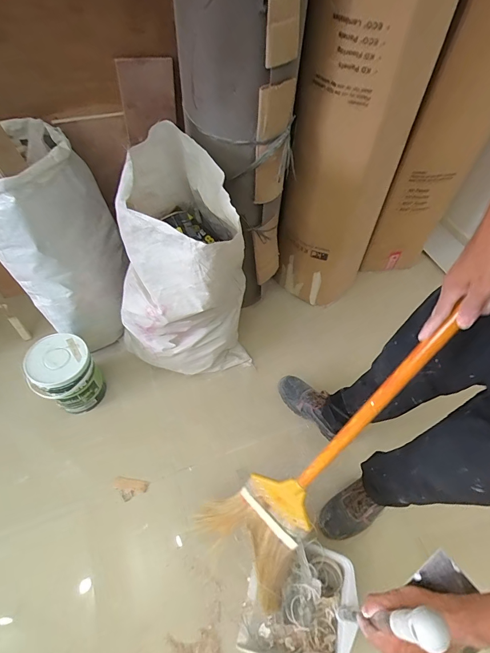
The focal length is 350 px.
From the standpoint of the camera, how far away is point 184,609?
885mm

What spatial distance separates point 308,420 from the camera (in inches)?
45.87

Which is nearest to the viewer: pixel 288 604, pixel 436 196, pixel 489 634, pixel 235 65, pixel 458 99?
pixel 489 634

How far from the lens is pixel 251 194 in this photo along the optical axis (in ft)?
3.26

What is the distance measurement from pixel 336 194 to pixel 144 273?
2.114 feet

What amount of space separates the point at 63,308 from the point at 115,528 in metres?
0.64

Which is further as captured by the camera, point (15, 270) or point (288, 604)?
point (15, 270)

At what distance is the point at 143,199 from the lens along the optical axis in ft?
2.93

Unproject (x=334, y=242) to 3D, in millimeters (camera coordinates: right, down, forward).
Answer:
(321, -301, 1248)

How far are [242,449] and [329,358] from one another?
0.49 m

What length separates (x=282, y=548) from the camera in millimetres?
797

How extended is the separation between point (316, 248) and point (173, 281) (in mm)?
631

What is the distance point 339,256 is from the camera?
132.3 centimetres

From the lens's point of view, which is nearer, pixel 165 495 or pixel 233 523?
pixel 233 523

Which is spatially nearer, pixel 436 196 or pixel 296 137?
pixel 296 137

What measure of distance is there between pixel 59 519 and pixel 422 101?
5.123 feet

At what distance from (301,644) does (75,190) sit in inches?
48.85

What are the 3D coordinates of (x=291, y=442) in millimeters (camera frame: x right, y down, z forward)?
(149, 373, 1121)

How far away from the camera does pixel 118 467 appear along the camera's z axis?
41.64 inches

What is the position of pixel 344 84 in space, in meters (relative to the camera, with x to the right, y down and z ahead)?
(0.246, -0.599, 0.863)

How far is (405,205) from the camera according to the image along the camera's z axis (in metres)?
1.31

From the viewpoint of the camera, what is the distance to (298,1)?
0.69 meters

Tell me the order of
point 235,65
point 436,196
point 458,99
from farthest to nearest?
point 436,196, point 458,99, point 235,65
